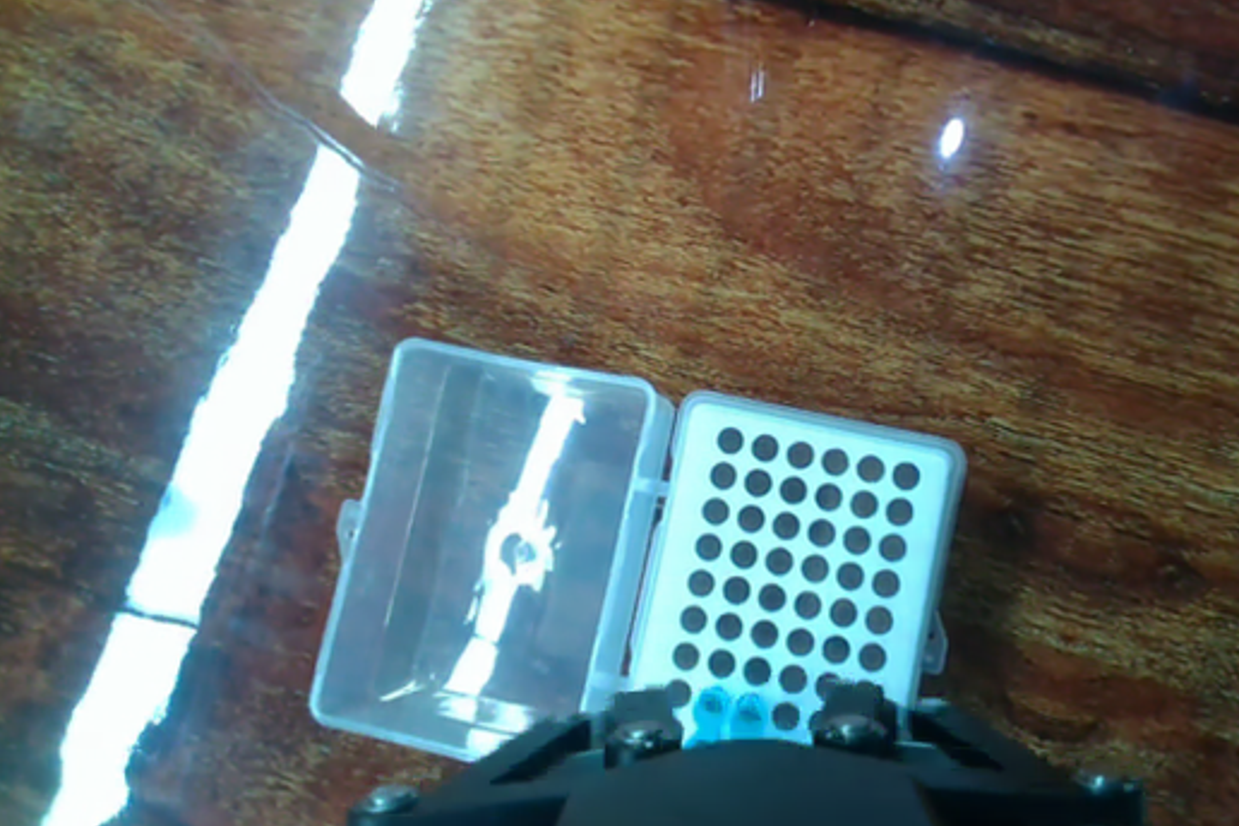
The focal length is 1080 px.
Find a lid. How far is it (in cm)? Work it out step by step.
Pixel: (500, 519)
Edges: (451, 755), (530, 362)
Span in the image = √((530 - 451)² + (755 - 362)²) = 401 px
True span ≈ 13.3 cm
Distance = focal length · true span / span in the image = 1080 · 13.3 / 401 = 35.8 cm
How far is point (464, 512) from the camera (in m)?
0.369
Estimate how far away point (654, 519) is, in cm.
35.9
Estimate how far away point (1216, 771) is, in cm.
35.8
